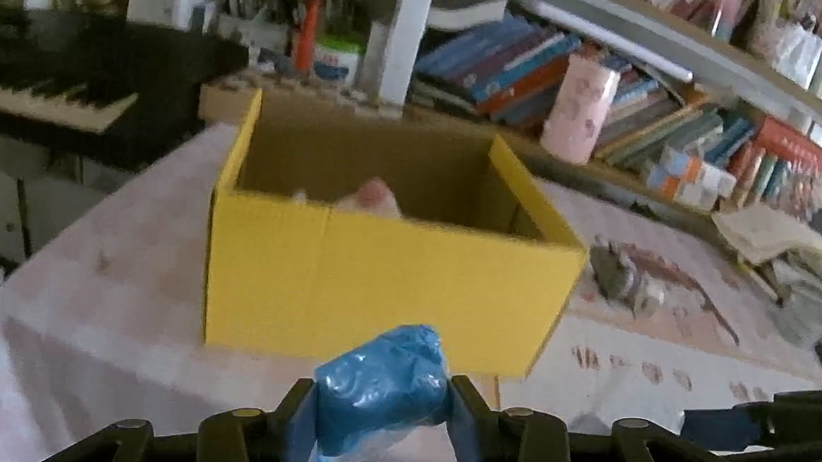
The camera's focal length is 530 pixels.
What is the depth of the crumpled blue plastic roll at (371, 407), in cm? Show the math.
Actual size ≈ 2.6 cm
Edge pixels: (344, 354), (390, 443)
Size in the image = sqrt((390 - 344)^2 + (443 - 354)^2) = 100 px
Distance = focal length * actual size / size in the image = 530 * 2.6 / 100 = 13.8 cm
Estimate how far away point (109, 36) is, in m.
0.749
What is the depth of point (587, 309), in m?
0.502
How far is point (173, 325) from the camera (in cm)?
34.0
